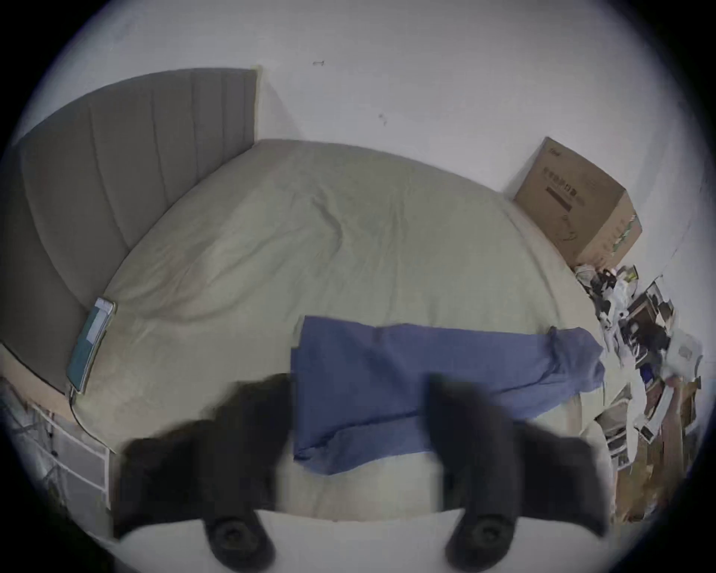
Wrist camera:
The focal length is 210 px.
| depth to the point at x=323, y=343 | 24.5 cm |
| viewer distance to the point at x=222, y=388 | 19.2 cm |
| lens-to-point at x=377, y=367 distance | 23.5 cm |
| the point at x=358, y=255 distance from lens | 36.0 cm |
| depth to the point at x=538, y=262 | 53.9 cm |
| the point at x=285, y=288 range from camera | 29.0 cm |
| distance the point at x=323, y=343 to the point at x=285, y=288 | 10.0 cm |
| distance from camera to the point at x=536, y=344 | 30.6 cm |
